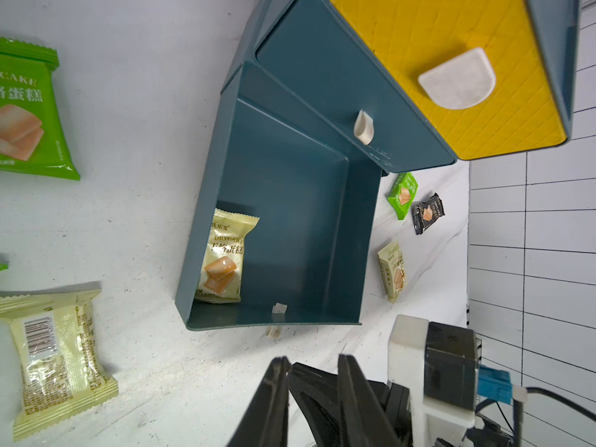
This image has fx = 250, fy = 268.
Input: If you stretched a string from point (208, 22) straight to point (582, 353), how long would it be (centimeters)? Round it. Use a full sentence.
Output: Between point (208, 22) and point (582, 353), the distance is 85 cm.
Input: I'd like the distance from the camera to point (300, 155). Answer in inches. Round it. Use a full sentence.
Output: The estimated depth of point (300, 155) from the camera is 12 in.
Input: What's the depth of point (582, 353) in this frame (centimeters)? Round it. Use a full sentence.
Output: Relative to the camera, point (582, 353) sits at a depth of 51 cm.
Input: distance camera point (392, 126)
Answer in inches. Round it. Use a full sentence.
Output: The camera is separated from point (392, 126) by 7 in.
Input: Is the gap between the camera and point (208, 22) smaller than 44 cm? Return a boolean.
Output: True
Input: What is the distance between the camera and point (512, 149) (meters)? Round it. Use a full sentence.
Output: The camera is separated from point (512, 149) by 0.17 m.
